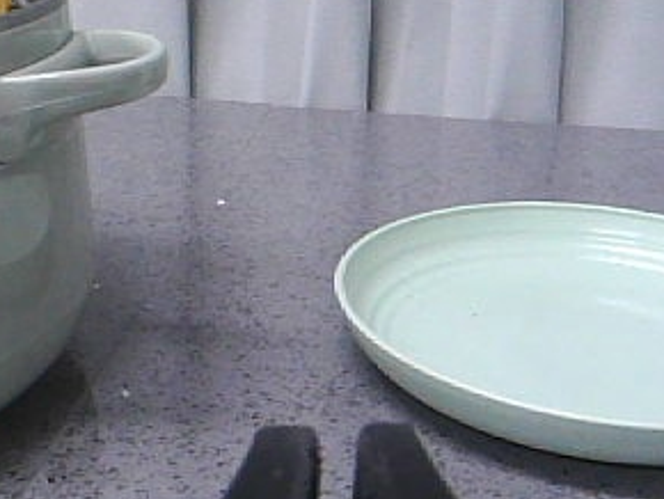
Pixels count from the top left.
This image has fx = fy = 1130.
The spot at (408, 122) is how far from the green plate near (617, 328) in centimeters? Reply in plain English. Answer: Between the green plate near (617, 328) and the spot at (408, 122), the distance is 33.0 centimeters.
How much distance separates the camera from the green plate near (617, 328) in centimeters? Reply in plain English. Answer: The green plate near (617, 328) sits 44.7 centimeters from the camera.
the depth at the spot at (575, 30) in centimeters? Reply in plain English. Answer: In camera coordinates, the spot at (575, 30) has a depth of 74.8 centimeters.
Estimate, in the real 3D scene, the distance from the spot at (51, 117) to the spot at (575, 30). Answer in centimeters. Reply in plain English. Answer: The estimated distance from the spot at (575, 30) to the spot at (51, 117) is 50.3 centimeters.
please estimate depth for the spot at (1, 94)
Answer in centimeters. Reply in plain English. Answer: The z-distance from the camera to the spot at (1, 94) is 31.4 centimeters.
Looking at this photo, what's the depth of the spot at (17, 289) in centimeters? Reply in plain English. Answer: In camera coordinates, the spot at (17, 289) has a depth of 33.9 centimeters.
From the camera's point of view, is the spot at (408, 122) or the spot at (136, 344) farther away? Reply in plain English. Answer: As for the spot at (136, 344) and the spot at (408, 122), the farther away is the spot at (408, 122).
